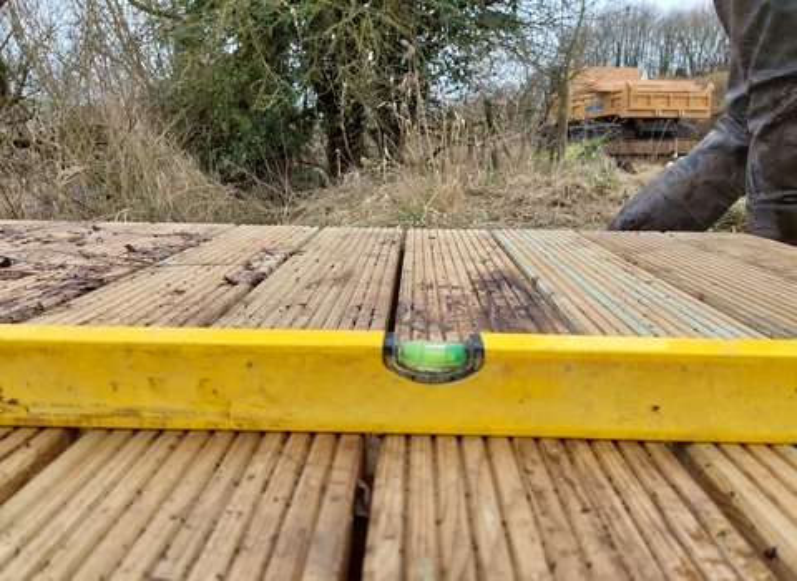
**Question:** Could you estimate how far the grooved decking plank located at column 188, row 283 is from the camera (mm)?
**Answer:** 752

